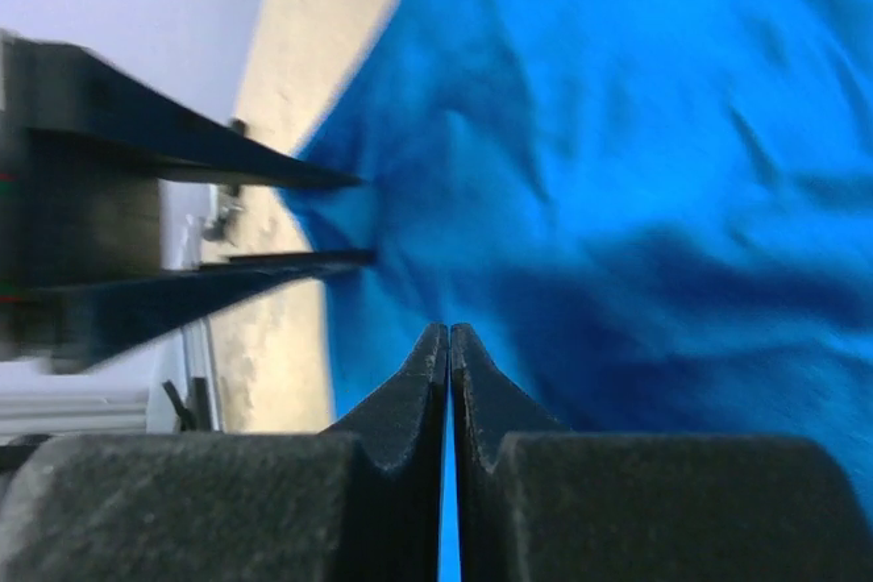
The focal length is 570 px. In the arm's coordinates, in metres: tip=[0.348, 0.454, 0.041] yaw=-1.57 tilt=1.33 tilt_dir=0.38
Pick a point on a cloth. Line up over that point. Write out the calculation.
Cloth: pixel (670, 140)
Where the gripper would land: (507, 339)
Error right in the image: about 0.057 m
Error up in the image: about 0.037 m
Image right, in the arm's axes = (cos(yaw), sin(yaw)) = (cos(-1.57), sin(-1.57)) = (0.001, -1.000)
Image up, in the arm's axes = (-sin(yaw), cos(yaw)) = (1.000, 0.001)
Move = error right * image right + error up * image up = 0.057 * (0.001, -1.000) + 0.037 * (1.000, 0.001) = (0.037, -0.057) m
Target = tip + move = (0.348, 0.454) + (0.037, -0.057) = (0.385, 0.397) m
Distance to move = sqrt(0.037^2 + (-0.057)^2) = 0.068 m
Already lined up (within 0.02 m)? 0.068 >= 0.02, so no
